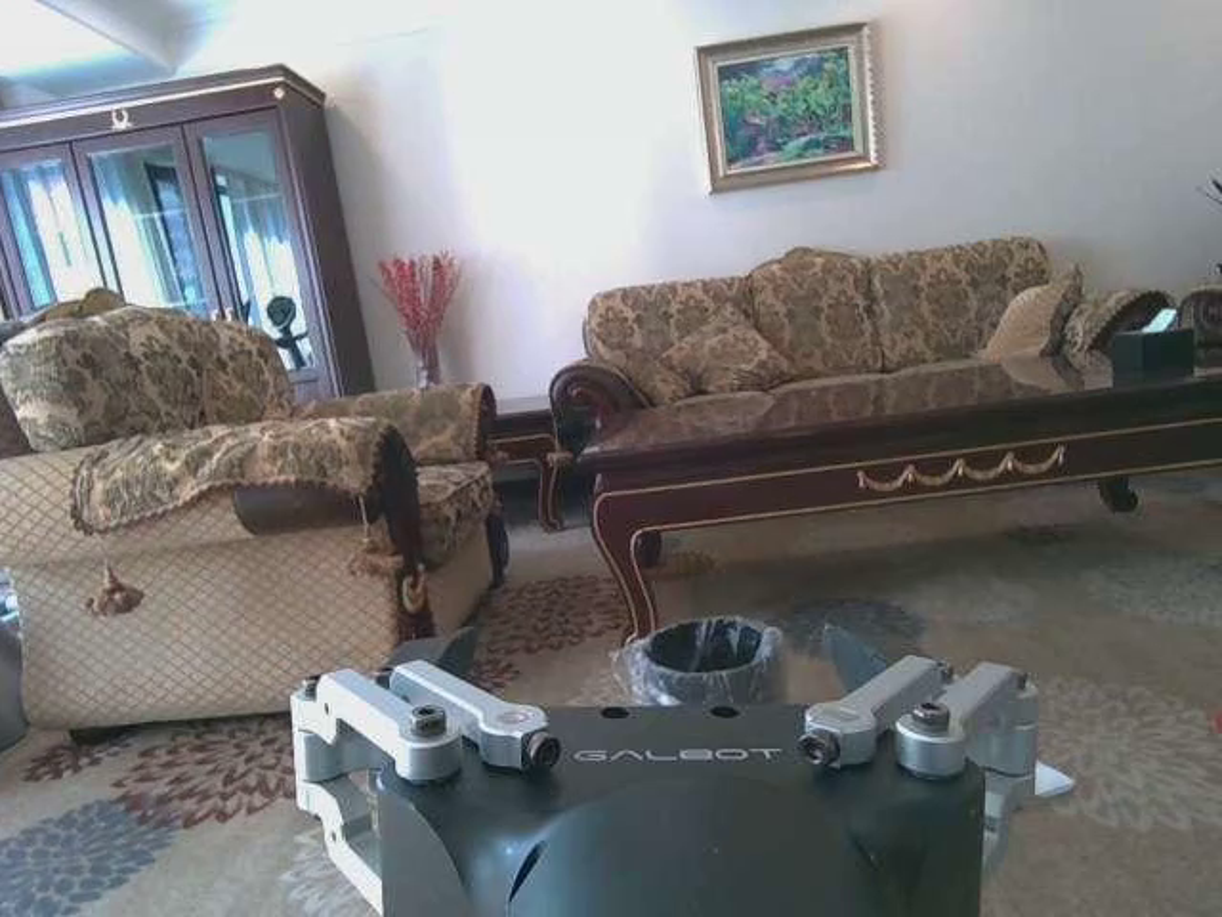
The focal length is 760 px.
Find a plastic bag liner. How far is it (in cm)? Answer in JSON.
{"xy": [722, 677], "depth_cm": 109.6}
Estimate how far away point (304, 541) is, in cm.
155.2
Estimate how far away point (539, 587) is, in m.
2.420
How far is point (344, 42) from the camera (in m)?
3.586
